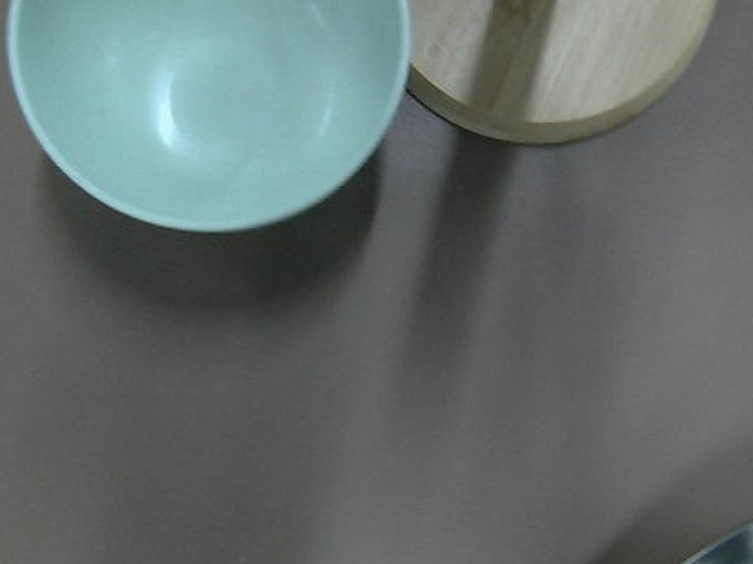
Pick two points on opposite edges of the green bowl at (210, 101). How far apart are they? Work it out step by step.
Physical span ≈ 12.6 cm
Edge pixels: (20, 103), (398, 103)
Span in pixels = 398 - 20 = 378 px
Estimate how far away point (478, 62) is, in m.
0.312
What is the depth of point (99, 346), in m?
0.314
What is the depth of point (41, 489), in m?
0.311
